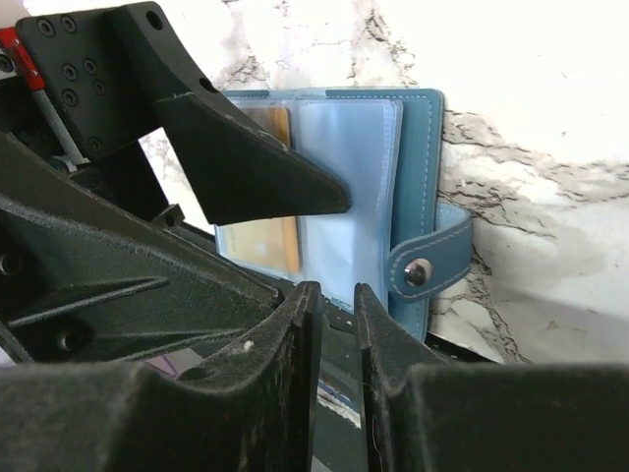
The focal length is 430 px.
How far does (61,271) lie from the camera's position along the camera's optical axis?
0.138m

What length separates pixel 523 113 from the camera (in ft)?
0.421

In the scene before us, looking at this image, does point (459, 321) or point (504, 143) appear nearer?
point (504, 143)

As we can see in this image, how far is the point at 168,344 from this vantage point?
0.139 meters

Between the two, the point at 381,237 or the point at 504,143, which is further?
the point at 381,237

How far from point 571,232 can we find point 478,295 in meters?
0.044

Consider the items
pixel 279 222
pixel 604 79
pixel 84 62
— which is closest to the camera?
pixel 604 79

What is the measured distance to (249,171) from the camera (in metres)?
0.191

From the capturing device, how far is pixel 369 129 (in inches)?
6.64

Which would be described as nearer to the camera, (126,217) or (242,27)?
(126,217)

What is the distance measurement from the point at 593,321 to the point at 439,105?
0.289 feet

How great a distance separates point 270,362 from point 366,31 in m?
0.140

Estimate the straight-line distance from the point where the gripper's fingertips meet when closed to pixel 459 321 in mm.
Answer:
56

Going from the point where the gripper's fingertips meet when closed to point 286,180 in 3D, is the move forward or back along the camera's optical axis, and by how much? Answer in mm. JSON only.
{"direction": "forward", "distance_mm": 38}

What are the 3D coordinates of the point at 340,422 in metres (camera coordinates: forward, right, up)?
(0.249, 0.016, -0.109)

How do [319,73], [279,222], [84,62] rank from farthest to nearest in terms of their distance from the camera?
[279,222] > [319,73] > [84,62]

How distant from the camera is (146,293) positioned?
13.3 cm

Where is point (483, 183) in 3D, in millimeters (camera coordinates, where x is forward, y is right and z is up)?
(145, 59, 18)

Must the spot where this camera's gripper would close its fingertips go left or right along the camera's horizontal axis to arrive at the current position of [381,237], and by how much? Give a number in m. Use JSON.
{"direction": "right", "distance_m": 0.020}

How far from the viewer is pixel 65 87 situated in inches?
6.30

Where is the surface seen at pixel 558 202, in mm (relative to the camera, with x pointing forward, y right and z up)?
(126, 76, 11)

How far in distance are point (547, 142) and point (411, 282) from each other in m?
0.061

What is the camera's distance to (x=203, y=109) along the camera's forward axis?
0.595 ft

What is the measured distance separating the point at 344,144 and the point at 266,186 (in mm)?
39

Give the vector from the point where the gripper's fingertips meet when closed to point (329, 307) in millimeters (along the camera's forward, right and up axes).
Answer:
(86, 1, -19)

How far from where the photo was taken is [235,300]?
0.125 metres
